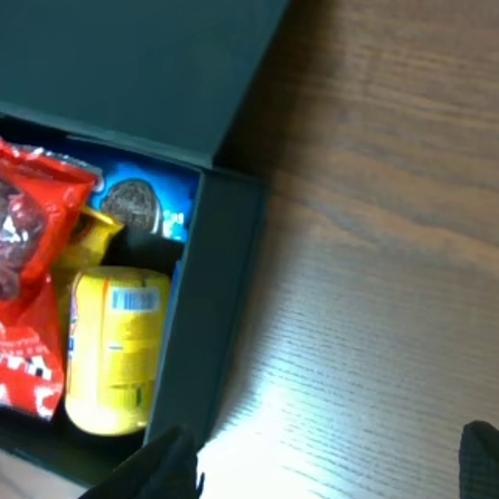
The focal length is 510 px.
Measured left/right from the fingertips, the box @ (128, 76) sits 3.8 inches to the left.
In my own camera frame, to point at the box I have to go up.
In this image, the depth of the box is roughly 9.7 inches.
